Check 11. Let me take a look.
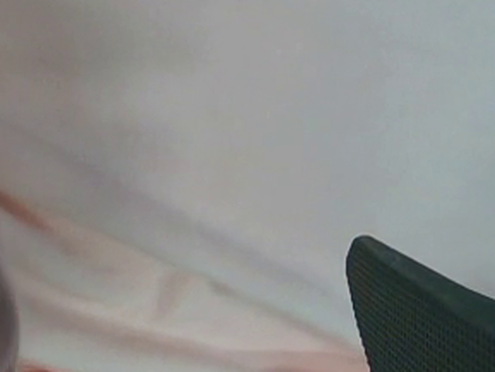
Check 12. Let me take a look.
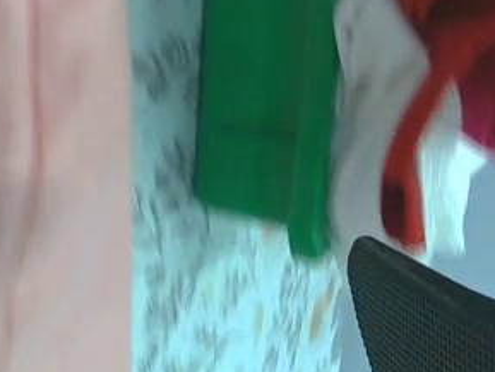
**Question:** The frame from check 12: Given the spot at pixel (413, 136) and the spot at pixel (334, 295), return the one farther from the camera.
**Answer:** spot at pixel (334, 295)

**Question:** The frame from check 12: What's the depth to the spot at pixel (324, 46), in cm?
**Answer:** 26

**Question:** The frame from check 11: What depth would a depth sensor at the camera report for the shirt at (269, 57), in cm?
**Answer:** 21

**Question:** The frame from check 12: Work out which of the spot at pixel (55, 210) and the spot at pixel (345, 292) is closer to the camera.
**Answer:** spot at pixel (55, 210)

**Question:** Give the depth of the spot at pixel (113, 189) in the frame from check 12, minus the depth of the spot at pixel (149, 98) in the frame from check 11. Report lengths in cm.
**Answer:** 5

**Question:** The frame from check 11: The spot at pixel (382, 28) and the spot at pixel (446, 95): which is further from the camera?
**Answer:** spot at pixel (446, 95)

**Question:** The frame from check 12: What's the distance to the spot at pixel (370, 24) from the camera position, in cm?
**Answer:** 24

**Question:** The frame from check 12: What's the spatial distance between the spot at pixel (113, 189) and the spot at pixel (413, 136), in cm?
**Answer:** 10

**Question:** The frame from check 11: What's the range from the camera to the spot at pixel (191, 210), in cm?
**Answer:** 22

